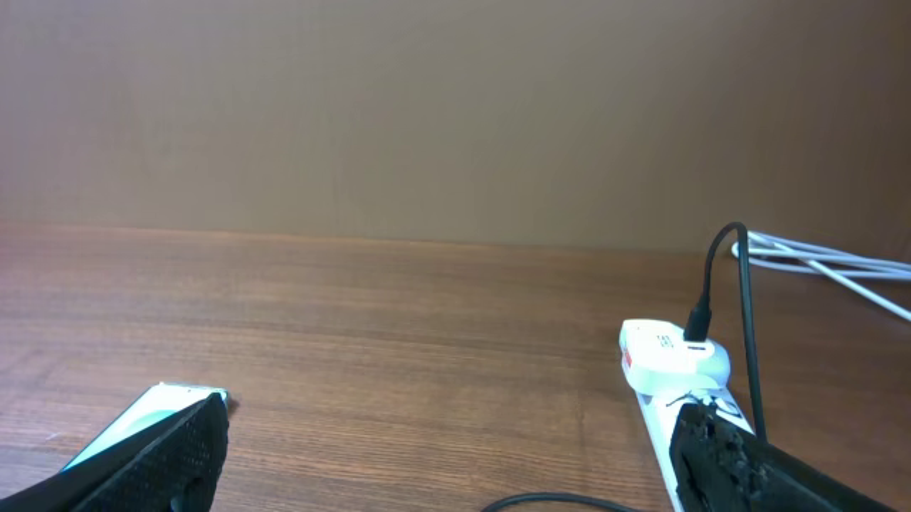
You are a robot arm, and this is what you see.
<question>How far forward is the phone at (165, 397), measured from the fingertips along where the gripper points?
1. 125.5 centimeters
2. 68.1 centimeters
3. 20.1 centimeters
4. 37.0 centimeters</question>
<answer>3</answer>
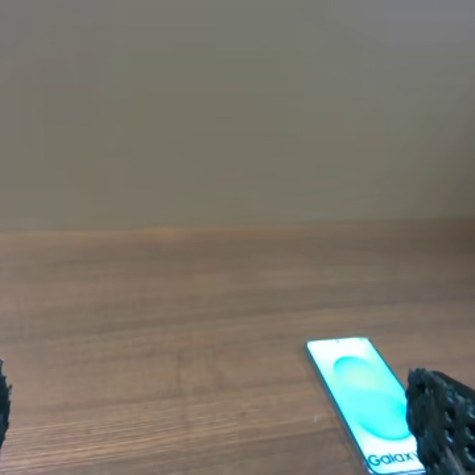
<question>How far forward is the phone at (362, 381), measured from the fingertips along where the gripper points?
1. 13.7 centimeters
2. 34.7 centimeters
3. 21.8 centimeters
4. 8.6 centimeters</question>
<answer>3</answer>
